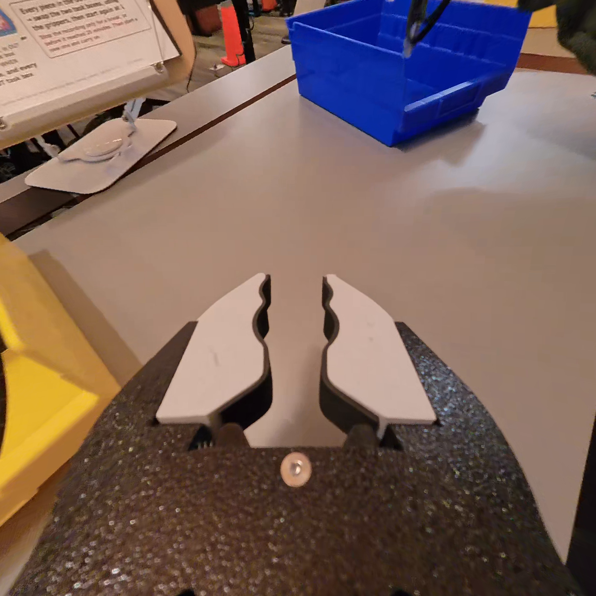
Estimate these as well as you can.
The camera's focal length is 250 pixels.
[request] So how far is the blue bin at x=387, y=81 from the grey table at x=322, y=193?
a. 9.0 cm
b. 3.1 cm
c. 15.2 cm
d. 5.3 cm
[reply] c
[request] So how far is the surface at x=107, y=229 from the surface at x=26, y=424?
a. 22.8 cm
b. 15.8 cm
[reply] a
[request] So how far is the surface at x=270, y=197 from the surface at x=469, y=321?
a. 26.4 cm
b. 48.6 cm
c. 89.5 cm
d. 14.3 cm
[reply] a
